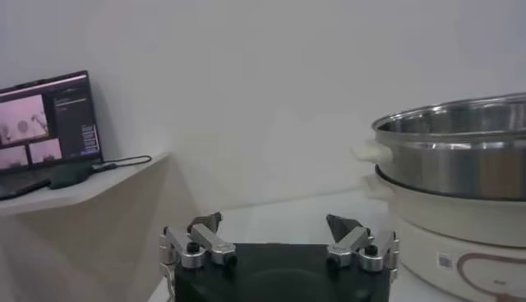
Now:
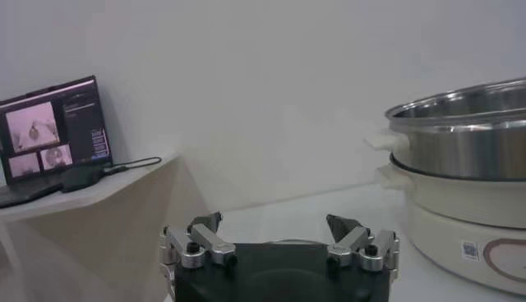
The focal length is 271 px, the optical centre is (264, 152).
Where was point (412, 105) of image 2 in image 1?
[399, 116]
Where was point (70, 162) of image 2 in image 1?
[59, 156]
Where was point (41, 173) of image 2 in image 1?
[29, 167]
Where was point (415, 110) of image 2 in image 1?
[401, 121]
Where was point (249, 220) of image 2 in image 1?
[237, 221]
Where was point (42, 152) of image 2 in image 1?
[31, 145]
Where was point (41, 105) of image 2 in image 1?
[31, 98]
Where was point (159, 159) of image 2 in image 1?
[149, 158]
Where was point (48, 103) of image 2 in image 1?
[39, 96]
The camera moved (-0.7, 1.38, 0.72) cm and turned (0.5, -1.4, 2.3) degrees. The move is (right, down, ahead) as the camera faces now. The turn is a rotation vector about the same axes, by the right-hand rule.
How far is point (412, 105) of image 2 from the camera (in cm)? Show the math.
Same point in image 1: (399, 116)
Lens distortion: small
Without the rotation = (399, 116) rotated by (-0.5, 1.4, -2.3) degrees = (406, 112)
Shift in y = 112 − 105 = 7 px, too small to triangulate
Depth ≈ 49.1 cm
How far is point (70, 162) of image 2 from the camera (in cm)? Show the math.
Same point in image 1: (59, 156)
Lens distortion: small
Without the rotation = (59, 156) rotated by (-0.5, 1.4, -2.3) degrees = (70, 166)
Shift in y = 166 − 162 = 4 px, too small to triangulate
Depth ≈ 76.5 cm
